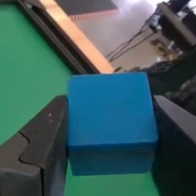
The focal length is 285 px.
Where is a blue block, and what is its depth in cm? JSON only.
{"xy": [111, 119], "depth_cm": 9.3}
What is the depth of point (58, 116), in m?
0.09
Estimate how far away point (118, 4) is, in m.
3.92
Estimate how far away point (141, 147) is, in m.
0.09
